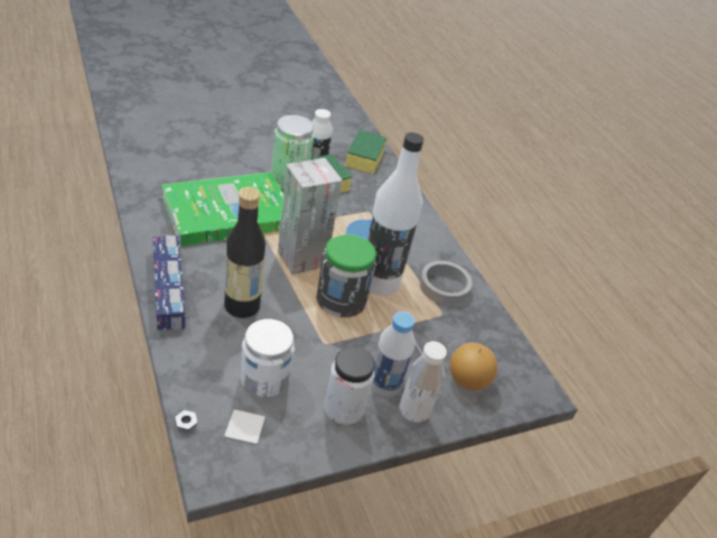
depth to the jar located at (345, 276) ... 111.3 cm
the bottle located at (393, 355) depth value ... 101.4 cm
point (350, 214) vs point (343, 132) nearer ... point (350, 214)
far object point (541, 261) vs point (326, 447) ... point (541, 261)
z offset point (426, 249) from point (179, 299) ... 24.7 cm
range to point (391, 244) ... 115.9 cm
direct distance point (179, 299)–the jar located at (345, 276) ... 26.4 cm
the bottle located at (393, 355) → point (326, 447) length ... 16.1 cm
